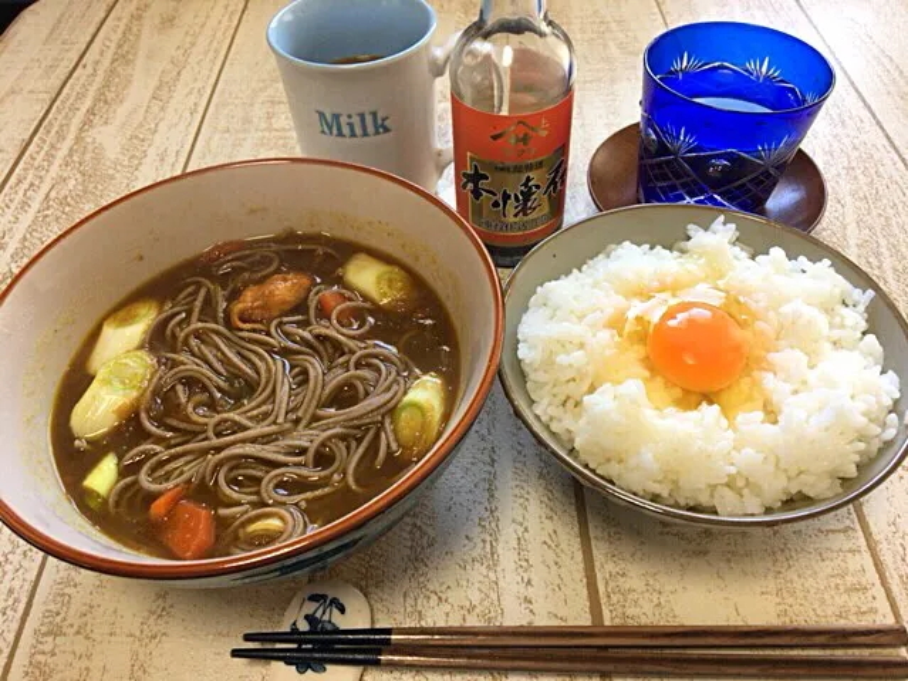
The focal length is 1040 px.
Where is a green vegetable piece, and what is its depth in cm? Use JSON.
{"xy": [112, 394], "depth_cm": 38.4}
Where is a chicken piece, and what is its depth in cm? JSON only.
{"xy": [269, 299], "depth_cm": 42.2}
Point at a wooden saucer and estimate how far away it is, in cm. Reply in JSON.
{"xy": [780, 204], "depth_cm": 47.3}
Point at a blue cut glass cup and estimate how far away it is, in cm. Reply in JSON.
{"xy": [725, 113], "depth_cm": 42.0}
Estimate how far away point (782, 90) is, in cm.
46.5
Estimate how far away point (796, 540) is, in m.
0.369
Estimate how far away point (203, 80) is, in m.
0.601
